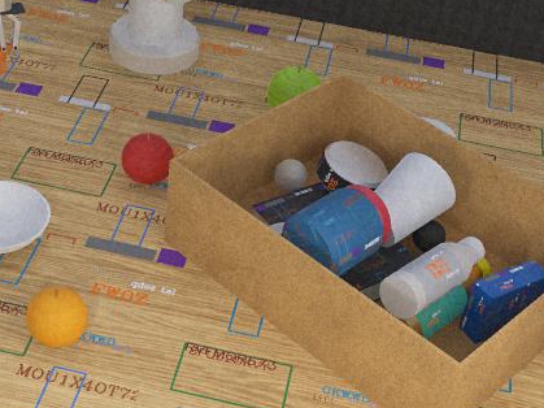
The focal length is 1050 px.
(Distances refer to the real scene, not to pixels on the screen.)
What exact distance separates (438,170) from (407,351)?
0.27 meters

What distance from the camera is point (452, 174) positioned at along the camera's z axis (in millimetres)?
1292

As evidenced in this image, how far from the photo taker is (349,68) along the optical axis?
62.82 inches

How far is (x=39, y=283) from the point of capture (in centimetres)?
116.6

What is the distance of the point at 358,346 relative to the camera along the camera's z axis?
3.518ft

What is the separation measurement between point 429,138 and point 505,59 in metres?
0.44

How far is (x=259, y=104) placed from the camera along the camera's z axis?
4.896 feet

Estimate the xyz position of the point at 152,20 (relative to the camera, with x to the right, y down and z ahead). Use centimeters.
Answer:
(-16.9, -26.0, 148.8)

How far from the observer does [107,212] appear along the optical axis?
1274mm

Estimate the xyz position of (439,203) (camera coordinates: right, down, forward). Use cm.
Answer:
(19.2, -0.1, 122.3)

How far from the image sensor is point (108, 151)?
4.488 ft

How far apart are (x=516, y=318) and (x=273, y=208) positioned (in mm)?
341

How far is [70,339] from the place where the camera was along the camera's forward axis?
3.525 feet

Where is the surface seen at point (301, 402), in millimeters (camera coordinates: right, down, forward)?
(31, 204, 1082)

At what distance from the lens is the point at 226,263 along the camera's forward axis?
117.6 cm
